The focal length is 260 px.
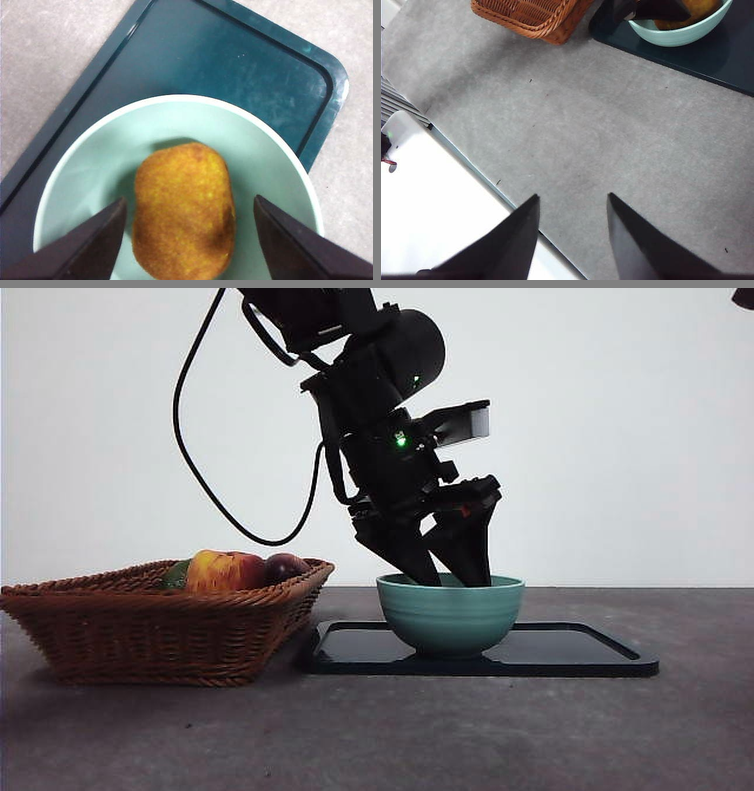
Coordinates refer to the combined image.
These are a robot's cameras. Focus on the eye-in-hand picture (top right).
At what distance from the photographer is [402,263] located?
1.238 ft

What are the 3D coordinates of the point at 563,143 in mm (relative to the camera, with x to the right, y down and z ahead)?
(-12, 5, 339)

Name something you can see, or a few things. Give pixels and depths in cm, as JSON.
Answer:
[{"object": "desk", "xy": [614, 134], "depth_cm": 31.6}]

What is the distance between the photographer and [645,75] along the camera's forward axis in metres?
0.326

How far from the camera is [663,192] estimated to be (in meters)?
0.275

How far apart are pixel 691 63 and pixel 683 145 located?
99 millimetres

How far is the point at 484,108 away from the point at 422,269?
0.242m

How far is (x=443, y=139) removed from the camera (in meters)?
0.432

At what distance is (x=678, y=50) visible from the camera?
31.6cm

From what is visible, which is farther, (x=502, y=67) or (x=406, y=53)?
(x=406, y=53)

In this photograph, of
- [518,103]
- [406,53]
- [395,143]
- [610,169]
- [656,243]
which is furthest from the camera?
[406,53]

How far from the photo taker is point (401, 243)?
391 millimetres

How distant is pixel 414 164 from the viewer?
0.434m

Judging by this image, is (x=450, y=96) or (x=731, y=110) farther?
(x=450, y=96)

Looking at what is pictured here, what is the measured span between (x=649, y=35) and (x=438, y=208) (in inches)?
14.30

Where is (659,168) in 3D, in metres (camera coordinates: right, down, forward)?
(0.094, 0.031, 0.284)

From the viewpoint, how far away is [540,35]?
13.15 inches

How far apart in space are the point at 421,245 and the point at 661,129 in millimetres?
362
